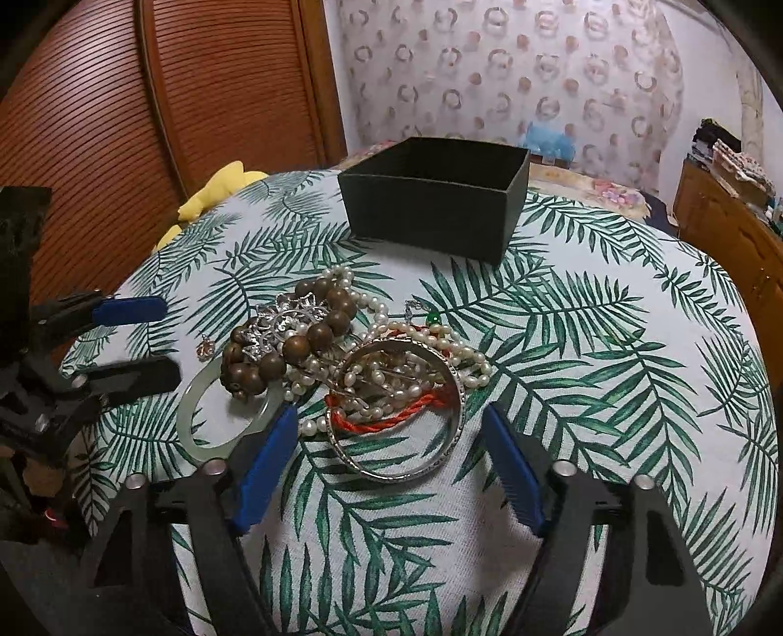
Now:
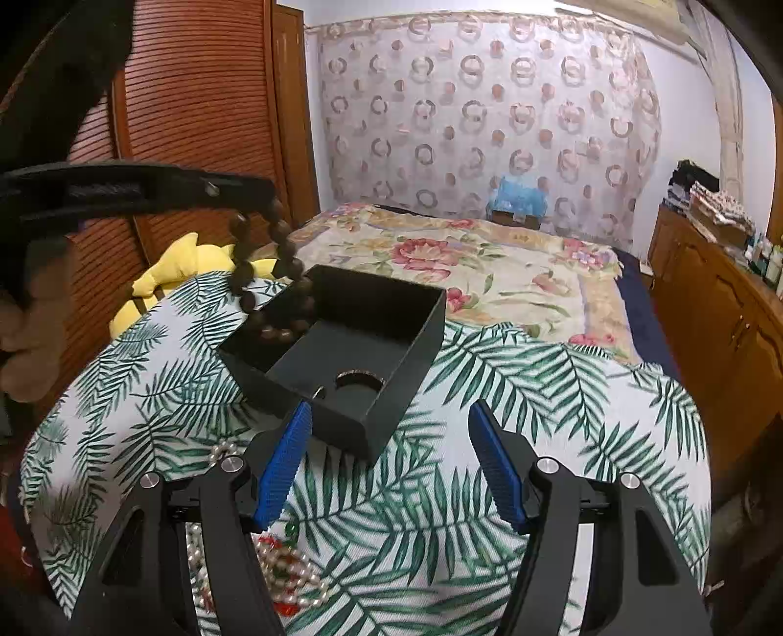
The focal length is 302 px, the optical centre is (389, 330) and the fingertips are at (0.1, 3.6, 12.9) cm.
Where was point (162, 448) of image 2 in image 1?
[256, 289]
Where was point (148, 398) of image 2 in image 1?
[230, 259]
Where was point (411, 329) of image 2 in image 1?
[500, 183]
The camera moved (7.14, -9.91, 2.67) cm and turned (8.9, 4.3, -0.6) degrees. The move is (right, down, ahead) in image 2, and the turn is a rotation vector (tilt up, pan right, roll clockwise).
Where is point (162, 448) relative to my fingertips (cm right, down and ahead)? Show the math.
In image 1: (256, 289)
Lens distortion: too large to triangulate
Depth ≈ 18.5 cm
Right of the camera ≈ -19.1 cm
Down from the camera ≈ 10.0 cm
From the fingertips = (right, down, depth) - fingertips = (-19.1, 10.0, 18.5) - (0.1, 3.6, 12.9) = (-19.2, 6.4, 5.6) cm
If I closed now, would that point be between the fingertips? no
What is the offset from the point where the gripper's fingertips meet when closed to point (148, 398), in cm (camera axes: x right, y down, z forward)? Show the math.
In image 1: (230, 259)
Lens distortion: too large to triangulate
Depth ≈ 22.7 cm
Right of the camera ≈ -24.5 cm
Down from the camera ≈ 6.9 cm
From the fingertips = (right, down, depth) - fingertips = (-24.5, 6.9, 22.7) - (0.1, 3.6, 12.9) = (-24.6, 3.3, 9.8) cm
If I closed now, would that point be between the fingertips? no
